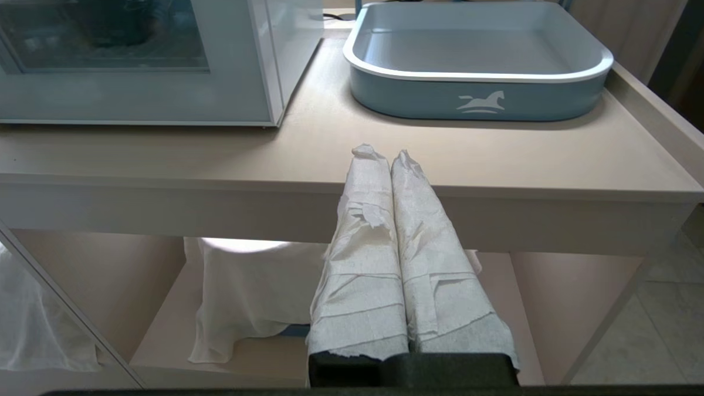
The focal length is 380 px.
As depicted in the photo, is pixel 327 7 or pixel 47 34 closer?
pixel 47 34

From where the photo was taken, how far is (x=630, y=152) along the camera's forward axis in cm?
41.6

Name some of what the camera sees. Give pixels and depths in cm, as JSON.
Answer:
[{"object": "blue tray", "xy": [478, 99], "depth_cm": 45.7}]

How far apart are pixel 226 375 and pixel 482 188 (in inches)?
25.84

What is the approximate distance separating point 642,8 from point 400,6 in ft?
2.004

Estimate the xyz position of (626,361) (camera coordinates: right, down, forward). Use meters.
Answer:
(0.864, 0.513, 1.179)

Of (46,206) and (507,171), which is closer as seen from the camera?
(507,171)

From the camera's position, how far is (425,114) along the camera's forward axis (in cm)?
47.9

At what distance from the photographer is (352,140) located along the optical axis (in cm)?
45.3

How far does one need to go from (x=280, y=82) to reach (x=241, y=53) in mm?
70

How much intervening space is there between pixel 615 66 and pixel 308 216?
1.538 ft

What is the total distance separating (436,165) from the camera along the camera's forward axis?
41.1cm

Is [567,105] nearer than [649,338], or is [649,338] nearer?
[567,105]

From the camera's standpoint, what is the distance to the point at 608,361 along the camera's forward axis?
1177 millimetres

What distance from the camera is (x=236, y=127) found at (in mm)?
487

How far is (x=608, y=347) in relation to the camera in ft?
3.940

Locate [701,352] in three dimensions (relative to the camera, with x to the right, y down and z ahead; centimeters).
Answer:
(111.5, 49.2, 119.5)

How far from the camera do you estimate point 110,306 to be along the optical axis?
0.725 metres
